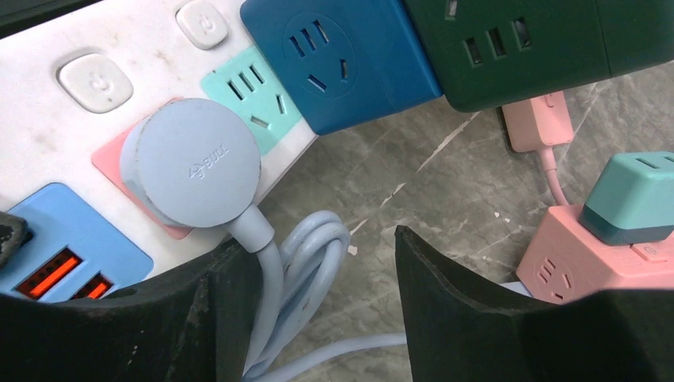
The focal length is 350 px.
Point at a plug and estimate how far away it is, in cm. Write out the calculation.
Pixel: (628, 210)
Endpoints: (626, 153), (626, 243)
Size in the image = 243 - 153 = 90 px
Actual size ~ 4.9 cm
Depth = focal length * actual size / size in the image = 350 * 4.9 / 90 = 19.1 cm
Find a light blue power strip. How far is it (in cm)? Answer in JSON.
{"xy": [66, 224], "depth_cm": 9.1}
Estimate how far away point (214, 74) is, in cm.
12.6
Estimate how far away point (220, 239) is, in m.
0.119
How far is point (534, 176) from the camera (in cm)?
28.5
